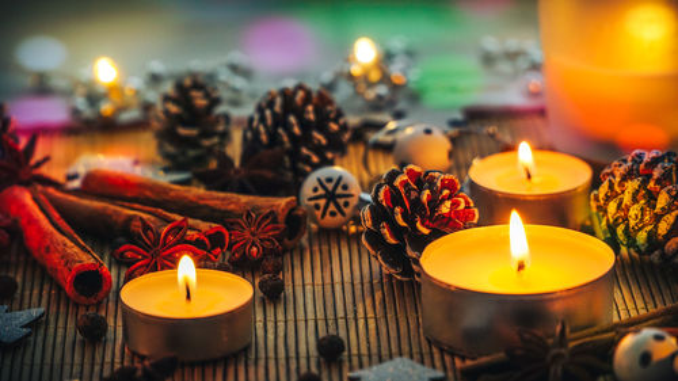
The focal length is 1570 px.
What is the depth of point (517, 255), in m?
0.466
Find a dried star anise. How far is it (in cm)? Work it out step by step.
Position in the image: (170, 247)
Edges: (114, 256), (228, 236)
Size in pixels = sqrt((228 - 114)**2 + (256 - 236)**2) = 116 px
Real size ~ 3.7 cm
Distance = focal length * real size / size in pixels = 1570 * 3.7 / 116 = 50.1 cm
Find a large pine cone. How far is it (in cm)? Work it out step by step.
Position in the image: (412, 216)
Edges: (370, 252), (456, 179)
Size in pixels = sqrt((456 - 370)**2 + (252 - 179)**2) = 113 px
Real size ~ 3.6 cm
Distance = focal length * real size / size in pixels = 1570 * 3.6 / 113 = 50.0 cm
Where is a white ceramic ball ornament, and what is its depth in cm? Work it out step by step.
Position in the image: (330, 195)
Edges: (323, 167), (338, 227)
Size in pixels = sqrt((338 - 323)**2 + (227 - 167)**2) = 62 px
Real size ~ 2.1 cm
Distance = focal length * real size / size in pixels = 1570 * 2.1 / 62 = 53.2 cm
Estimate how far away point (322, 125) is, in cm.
57.8
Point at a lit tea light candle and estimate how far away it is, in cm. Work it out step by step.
Position in the image: (513, 285)
Edges: (422, 298), (613, 267)
Size in pixels = sqrt((613 - 422)**2 + (298 - 267)**2) = 193 px
Real size ~ 5.8 cm
Distance = focal length * real size / size in pixels = 1570 * 5.8 / 193 = 47.2 cm
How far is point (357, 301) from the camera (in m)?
0.501
